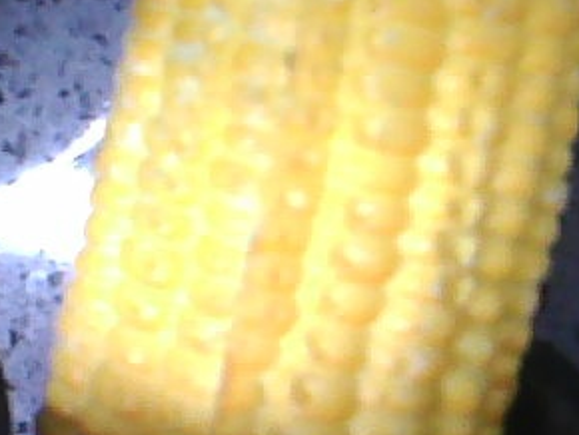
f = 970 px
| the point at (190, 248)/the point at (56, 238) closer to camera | The point at (190, 248). |
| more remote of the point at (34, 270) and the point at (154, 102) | The point at (34, 270). |
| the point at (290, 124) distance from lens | 88 millimeters. |
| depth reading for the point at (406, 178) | 88 millimeters. |
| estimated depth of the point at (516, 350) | 98 millimeters. |
